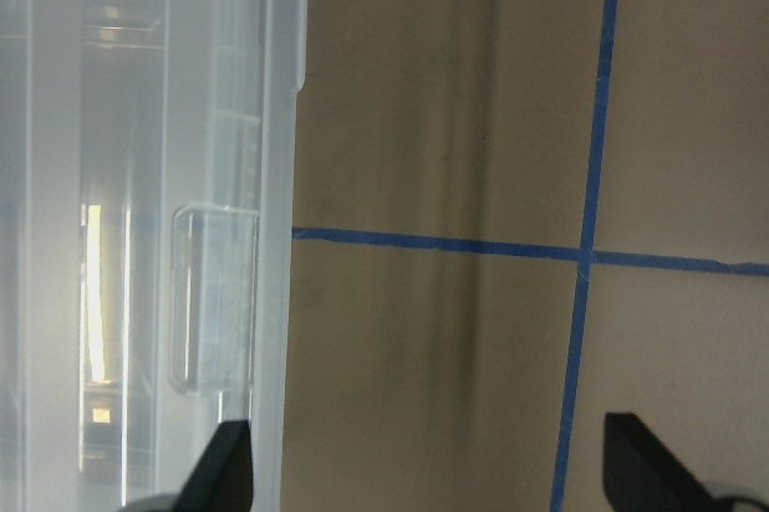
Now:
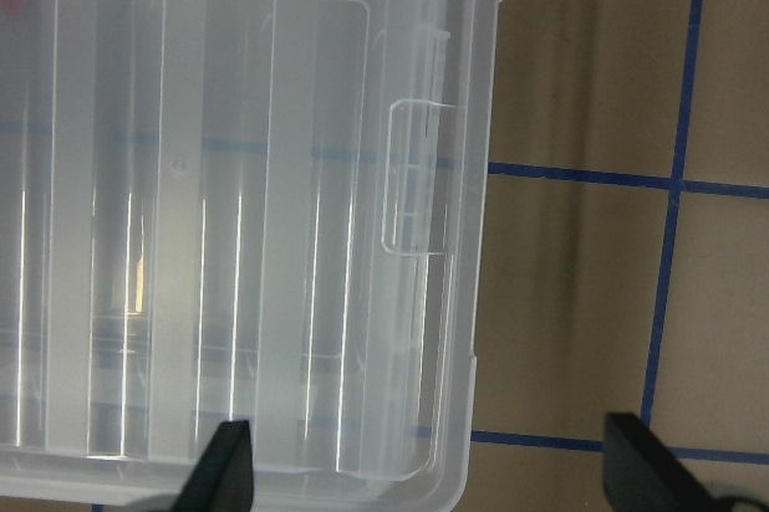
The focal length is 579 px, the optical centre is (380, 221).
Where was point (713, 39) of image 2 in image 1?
[625, 92]
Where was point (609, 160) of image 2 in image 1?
[509, 230]
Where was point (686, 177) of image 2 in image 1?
[597, 247]
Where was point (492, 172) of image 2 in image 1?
[377, 243]
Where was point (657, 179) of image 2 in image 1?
[564, 250]
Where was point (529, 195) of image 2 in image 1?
[420, 269]
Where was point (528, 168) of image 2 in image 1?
[418, 239]
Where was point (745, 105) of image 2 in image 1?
[662, 166]
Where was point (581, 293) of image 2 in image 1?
[481, 378]
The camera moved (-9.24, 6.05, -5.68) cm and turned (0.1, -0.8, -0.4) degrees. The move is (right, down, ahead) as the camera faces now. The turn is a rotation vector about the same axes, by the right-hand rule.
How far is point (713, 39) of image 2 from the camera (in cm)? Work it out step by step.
In image 1: (625, 92)
Lens distortion: small
With the camera's turn undone = (625, 92) rotated by (-0.1, 0.8, 0.4) degrees = (635, 94)
Parallax in x = 635 - 713 = -78 px
Pixels from centre = 635 - 380 = 255 px
Depth = (focal length × move right - pixels from centre × move ahead) / parallax = (579 × (-9.24) - 255 × (-5.68)) / (-78) = (-5349.96 - (-1448.4)) / (-78) = -3901.56 / (-78) = 50.0 cm
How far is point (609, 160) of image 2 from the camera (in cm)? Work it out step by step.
In image 1: (509, 230)
Lens distortion: small
With the camera's turn undone = (509, 230) rotated by (-0.1, 0.8, 0.4) degrees = (517, 232)
Parallax in x = 517 - 609 = -92 px
Pixels from centre = 517 - 380 = 137 px
Depth = (focal length × move right - pixels from centre × move ahead) / parallax = (579 × (-9.24) - 137 × (-5.68)) / (-92) = (-5349.96 - (-778.16)) / (-92) = -4571.8 / (-92) = 49.7 cm
